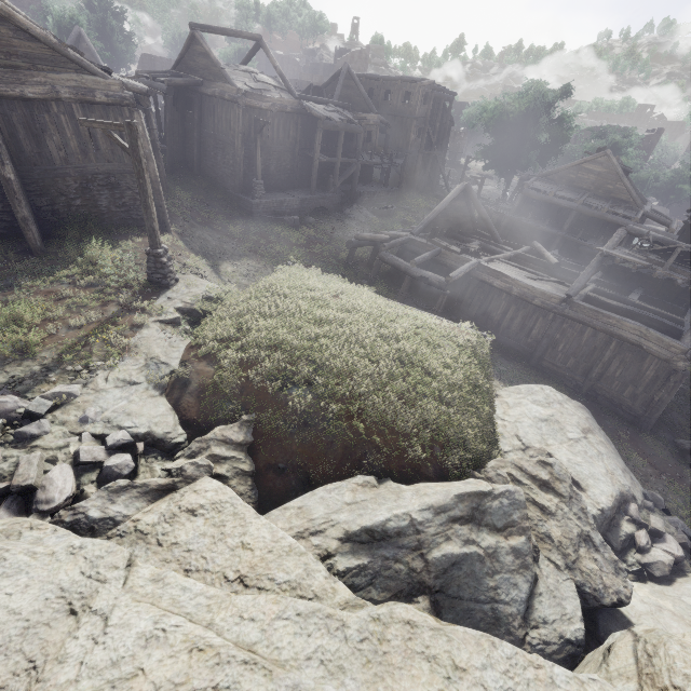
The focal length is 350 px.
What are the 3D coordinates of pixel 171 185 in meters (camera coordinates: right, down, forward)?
(-11.83, -10.88, 23.44)

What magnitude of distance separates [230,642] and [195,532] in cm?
215

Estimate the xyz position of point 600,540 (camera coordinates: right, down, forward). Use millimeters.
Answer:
(6109, 4662, 8266)

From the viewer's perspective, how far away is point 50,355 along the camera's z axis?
8.40 m

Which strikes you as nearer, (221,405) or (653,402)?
(221,405)

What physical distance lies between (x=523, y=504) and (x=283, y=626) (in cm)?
558

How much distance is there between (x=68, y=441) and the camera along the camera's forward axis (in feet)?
22.2

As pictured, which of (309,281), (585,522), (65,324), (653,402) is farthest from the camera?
(653,402)

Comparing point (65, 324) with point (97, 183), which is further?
point (97, 183)

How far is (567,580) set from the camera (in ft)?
24.6

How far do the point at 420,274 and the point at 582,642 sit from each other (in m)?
14.8

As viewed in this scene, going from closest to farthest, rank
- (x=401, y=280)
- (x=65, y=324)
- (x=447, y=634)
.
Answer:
1. (x=447, y=634)
2. (x=65, y=324)
3. (x=401, y=280)

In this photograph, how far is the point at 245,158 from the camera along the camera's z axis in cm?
2372

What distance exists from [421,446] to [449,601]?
3006mm

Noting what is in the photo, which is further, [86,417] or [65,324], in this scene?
[65,324]

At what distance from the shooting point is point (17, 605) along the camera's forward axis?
441 centimetres

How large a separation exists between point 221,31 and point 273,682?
31.9 metres

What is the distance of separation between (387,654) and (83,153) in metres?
18.4

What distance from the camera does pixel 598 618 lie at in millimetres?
7977

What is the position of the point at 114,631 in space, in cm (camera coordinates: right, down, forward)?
(-284, 352, 425)

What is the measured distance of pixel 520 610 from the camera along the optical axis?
21.5 feet

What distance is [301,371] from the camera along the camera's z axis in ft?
29.4

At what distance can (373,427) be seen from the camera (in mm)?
8266
